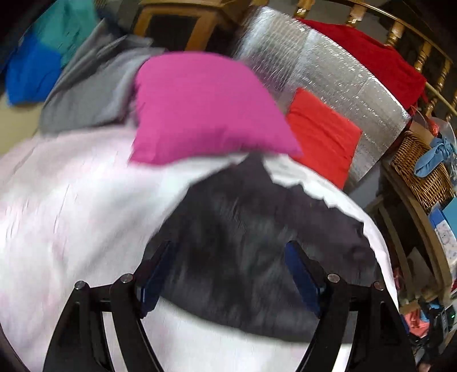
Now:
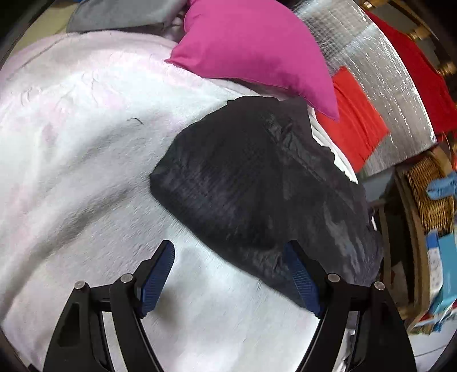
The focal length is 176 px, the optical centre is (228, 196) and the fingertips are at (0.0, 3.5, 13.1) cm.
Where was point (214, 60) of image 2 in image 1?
[167, 149]
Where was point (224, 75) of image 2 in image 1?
[181, 156]
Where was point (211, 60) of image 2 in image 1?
[164, 150]
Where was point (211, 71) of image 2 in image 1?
[167, 158]
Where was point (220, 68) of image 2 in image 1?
[174, 154]
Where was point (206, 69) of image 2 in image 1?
[162, 159]
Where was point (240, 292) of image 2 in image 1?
[228, 334]
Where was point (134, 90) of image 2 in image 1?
[110, 199]
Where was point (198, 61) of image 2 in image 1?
[153, 155]
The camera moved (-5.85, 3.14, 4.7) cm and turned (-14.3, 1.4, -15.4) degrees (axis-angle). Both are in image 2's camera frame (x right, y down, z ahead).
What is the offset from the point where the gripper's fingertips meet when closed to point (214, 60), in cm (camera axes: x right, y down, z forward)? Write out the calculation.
Same point in image 1: (167, 149)
Lens distortion: large, but it has little effect on this depth
Corrected for the turn = (167, 149) rotated by (14.3, -1.4, 15.4) degrees = (178, 79)
Parallax in x = 178 - 214 = -36 px
Pixels from centre = 178 - 228 = -50 px
Depth = (focal length · move right - pixels from centre · move ahead) / parallax = (176 · (-5.85) - (-50) · 4.7) / (-36) = (-1029.6 - (-235)) / (-36) = -794.6 / (-36) = 22.1 cm
Right of the camera ≈ -2.3 cm
Down from the camera ≈ -22.0 cm
From the fingertips = (right, down, depth) - fingertips = (-2.3, -22.0, 22.1) - (0.0, 3.5, 13.1) = (-2.3, -25.5, 9.0) cm
Would closing now pinch that exact spot? no
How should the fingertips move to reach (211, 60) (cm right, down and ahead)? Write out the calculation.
Same point in image 1: (164, 150)
Lens distortion: large, but it has little effect on this depth
Corrected for the turn = (164, 150) rotated by (14.3, -1.4, 15.4) degrees = (174, 80)
Parallax in x = 174 - 211 = -37 px
Pixels from centre = 174 - 228 = -54 px
Depth = (focal length · move right - pixels from centre · move ahead) / parallax = (176 · (-5.85) - (-54) · 4.7) / (-37) = (-1029.6 - (-253.8)) / (-37) = -775.8 / (-37) = 21.0 cm
Right of the camera ≈ -2.6 cm
Down from the camera ≈ -21.0 cm
From the fingertips = (right, down, depth) - fingertips = (-2.6, -21.0, 21.0) - (0.0, 3.5, 13.1) = (-2.6, -24.5, 7.9) cm
Would closing now pinch that exact spot? no
